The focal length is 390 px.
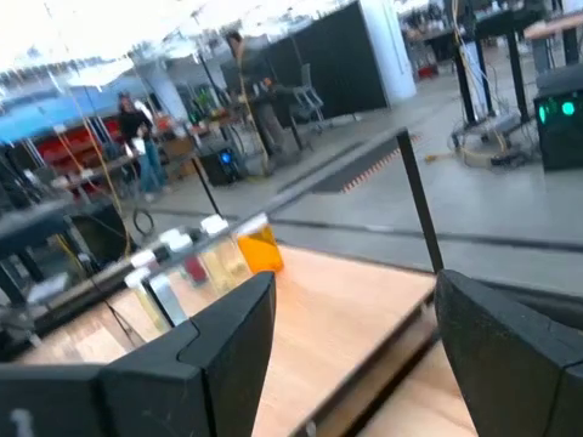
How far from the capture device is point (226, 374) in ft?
0.223

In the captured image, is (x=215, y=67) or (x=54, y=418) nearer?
(x=54, y=418)

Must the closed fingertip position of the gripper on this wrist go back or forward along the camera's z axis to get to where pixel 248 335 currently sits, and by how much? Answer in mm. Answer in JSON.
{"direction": "back", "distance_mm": 29}

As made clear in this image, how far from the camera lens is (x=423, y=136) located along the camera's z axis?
12.261 feet

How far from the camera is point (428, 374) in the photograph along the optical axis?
0.982ft

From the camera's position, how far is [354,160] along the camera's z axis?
352.6cm

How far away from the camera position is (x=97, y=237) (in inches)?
119.91

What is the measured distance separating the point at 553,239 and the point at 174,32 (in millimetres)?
4381

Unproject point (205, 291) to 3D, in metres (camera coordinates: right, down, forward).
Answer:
(-0.104, 0.090, 0.492)

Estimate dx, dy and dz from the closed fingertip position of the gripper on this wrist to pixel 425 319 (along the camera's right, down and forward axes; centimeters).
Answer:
(9.3, 6.5, 20.8)

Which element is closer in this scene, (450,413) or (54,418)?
(54,418)

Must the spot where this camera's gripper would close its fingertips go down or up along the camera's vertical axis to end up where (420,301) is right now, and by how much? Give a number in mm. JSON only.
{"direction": "down", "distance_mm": 49}

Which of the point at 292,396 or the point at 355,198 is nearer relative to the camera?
the point at 292,396

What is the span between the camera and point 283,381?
0.293m

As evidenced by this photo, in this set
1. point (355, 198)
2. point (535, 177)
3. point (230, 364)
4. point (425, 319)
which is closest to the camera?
point (230, 364)

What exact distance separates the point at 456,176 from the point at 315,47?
2.595m

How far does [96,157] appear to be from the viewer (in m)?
4.496

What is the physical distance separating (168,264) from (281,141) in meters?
3.919

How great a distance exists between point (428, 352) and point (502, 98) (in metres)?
3.614

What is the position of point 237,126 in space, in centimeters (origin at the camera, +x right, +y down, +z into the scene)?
(-55.0, -95.0, 411.5)

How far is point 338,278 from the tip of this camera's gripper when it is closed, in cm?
29.3

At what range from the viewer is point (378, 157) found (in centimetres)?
364.1

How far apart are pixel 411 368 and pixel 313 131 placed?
4.922 m

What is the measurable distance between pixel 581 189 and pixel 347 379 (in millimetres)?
2284

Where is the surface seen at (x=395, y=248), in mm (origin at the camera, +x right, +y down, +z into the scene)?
(571, 162, 2119)

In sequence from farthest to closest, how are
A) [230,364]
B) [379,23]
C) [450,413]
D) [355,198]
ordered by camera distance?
[379,23] → [355,198] → [450,413] → [230,364]

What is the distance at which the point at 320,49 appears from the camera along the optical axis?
4.500 meters
